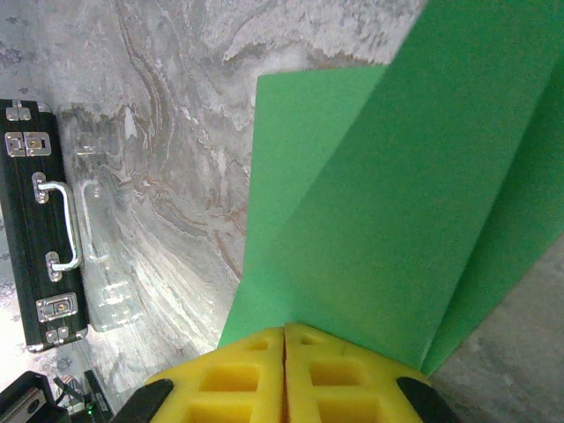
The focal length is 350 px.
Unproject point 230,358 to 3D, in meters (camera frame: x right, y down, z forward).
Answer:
(-0.011, 0.031, 0.072)

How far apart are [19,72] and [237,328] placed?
2.313 feet

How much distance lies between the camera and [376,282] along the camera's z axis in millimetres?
69

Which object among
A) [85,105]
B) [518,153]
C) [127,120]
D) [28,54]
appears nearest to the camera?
[518,153]

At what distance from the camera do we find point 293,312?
0.09m

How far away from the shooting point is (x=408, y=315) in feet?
0.21

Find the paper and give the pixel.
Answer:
(396, 194)

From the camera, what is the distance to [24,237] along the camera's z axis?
0.39m

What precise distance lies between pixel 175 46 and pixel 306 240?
10.1 cm

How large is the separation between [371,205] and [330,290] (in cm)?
2.4

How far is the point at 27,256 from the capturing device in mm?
396

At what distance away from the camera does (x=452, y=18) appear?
0.05 metres

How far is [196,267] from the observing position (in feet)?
0.49

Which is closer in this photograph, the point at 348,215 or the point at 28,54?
the point at 348,215

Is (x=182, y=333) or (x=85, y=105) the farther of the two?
(x=85, y=105)

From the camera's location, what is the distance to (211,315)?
5.68 inches

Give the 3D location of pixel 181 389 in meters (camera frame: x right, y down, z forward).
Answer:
(-0.018, 0.032, 0.061)

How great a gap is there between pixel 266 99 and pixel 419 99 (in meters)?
0.05
